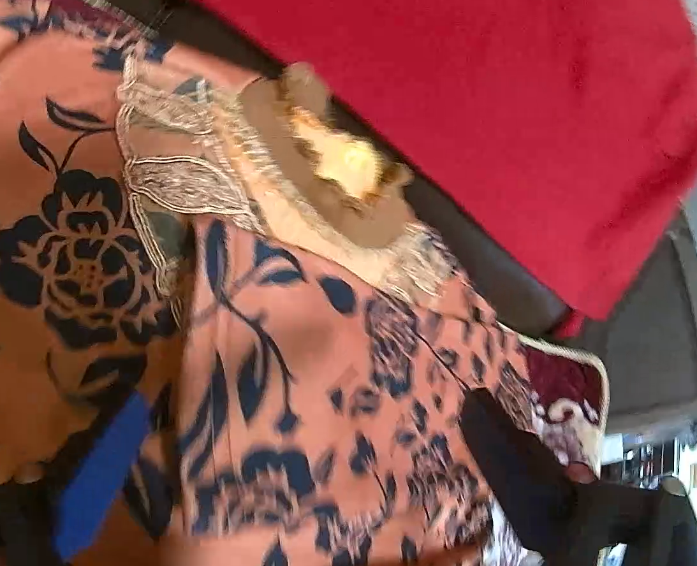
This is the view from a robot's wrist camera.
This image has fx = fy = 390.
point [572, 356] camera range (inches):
21.5
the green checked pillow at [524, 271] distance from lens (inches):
no green checked pillow in view
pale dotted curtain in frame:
false
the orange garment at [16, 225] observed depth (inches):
4.0
